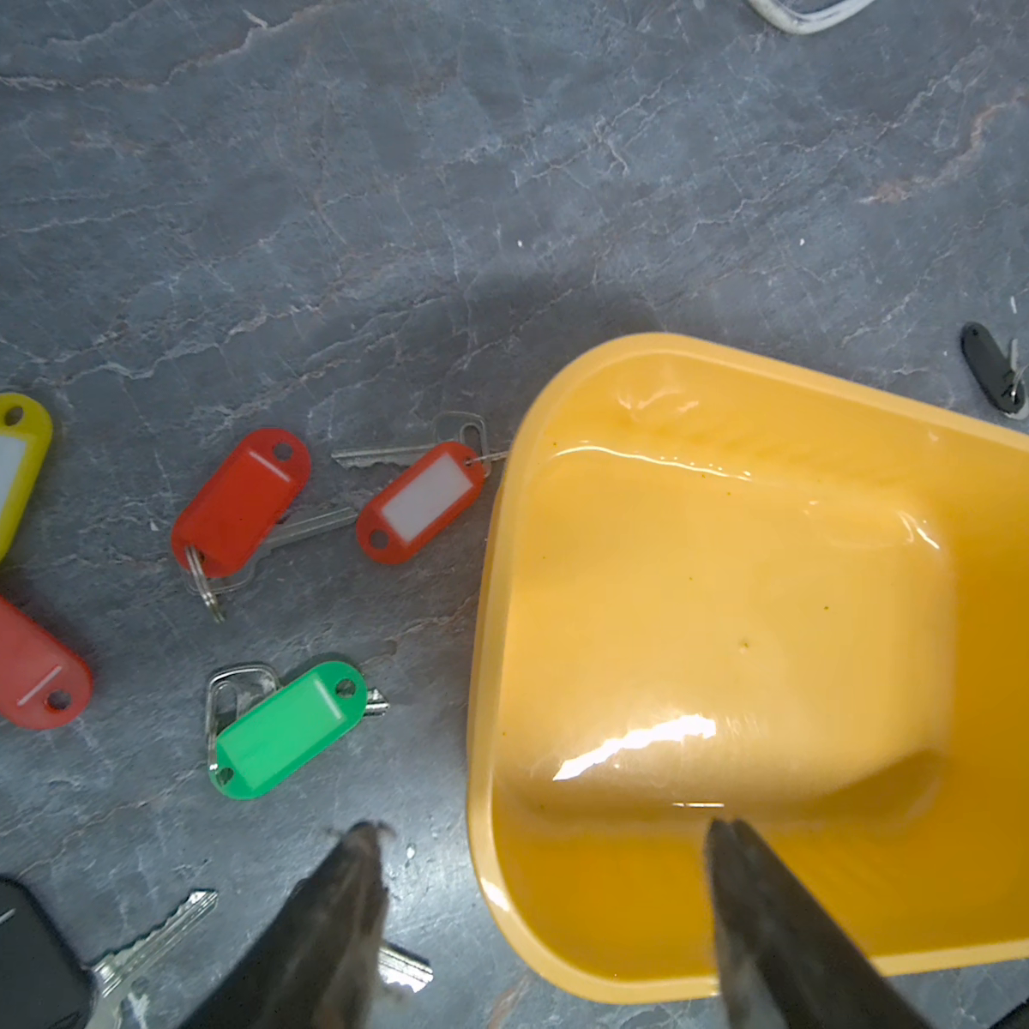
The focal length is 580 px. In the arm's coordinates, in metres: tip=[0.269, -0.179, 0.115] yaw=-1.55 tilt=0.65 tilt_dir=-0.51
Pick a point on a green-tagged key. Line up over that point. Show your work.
Green-tagged key: at (273, 723)
Where the gripper would land: (431, 702)
Gap right in the picture ≈ -0.048 m
Gap up in the picture ≈ -0.001 m
Picture right, in the arm's axes = (cos(yaw), sin(yaw)) = (cos(-1.55), sin(-1.55)) = (0.021, -1.000)
Picture up, in the arm's axes = (-sin(yaw), cos(yaw)) = (1.000, 0.021)
Move = gap right × picture right + gap up × picture up = -0.048 × (0.021, -1.000) + (-0.001) × (1.000, 0.021) = (-0.002, 0.048) m
Goal = tip + move = (0.269, -0.179) + (-0.002, 0.048) = (0.267, -0.131) m
Length of the move = √((-0.002)² + 0.048²) = 0.048 m
Lined up before moving (within 0.02 m)? 0.048 ≥ 0.02, so no
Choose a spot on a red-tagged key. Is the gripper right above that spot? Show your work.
Red-tagged key: at (434, 490)
Where the gripper would land: (431, 702)
Gap right in the picture ≈ -0.001 m
Gap up in the picture ≈ 0.068 m
Picture right, in the arm's axes = (cos(yaw), sin(yaw)) = (cos(-1.55), sin(-1.55)) = (0.021, -1.000)
Picture up, in the arm's axes = (-sin(yaw), cos(yaw)) = (1.000, 0.021)
Move = gap right × picture right + gap up × picture up = -0.001 × (0.021, -1.000) + 0.068 × (1.000, 0.021) = (0.068, 0.002) m
Goal = tip + move = (0.269, -0.179) + (0.068, 0.002) = (0.337, -0.177) m
Length of the move = √(0.068² + 0.002²) = 0.068 m
Lined up (within 0.02 m)? 0.068 ≥ 0.02, so no
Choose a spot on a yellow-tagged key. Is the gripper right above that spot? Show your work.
Yellow-tagged key: at (5, 434)
Where the gripper would land: (431, 702)
Gap right in the picture ≈ -0.117 m
Gap up in the picture ≈ 0.077 m
Picture right, in the arm's axes = (cos(yaw), sin(yaw)) = (cos(-1.55), sin(-1.55)) = (0.021, -1.000)
Picture up, in the arm's axes = (-sin(yaw), cos(yaw)) = (1.000, 0.021)
Move = gap right × picture right + gap up × picture up = -0.117 × (0.021, -1.000) + 0.077 × (1.000, 0.021) = (0.075, 0.119) m
Goal = tip + move = (0.269, -0.179) + (0.075, 0.119) = (0.344, -0.060) m
Length of the move = √(0.075² + 0.119²) = 0.141 m
Lined up (within 0.02 m)? 0.141 ≥ 0.02, so no
